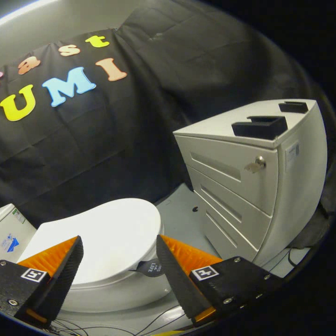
**How much more remote from the camera is the spot at (175, 119) than the black cloth wall near (81, 145)? No need to be exact.**
Roughly 0.20 meters.

**Please tell me the depth of the spot at (106, 160) as seen from the camera. No need to be exact.**
Roughly 0.99 meters.

**What is the range offset of the spot at (182, 221) behind the spot at (121, 225)? No need to be exact.**
Roughly 0.55 meters.

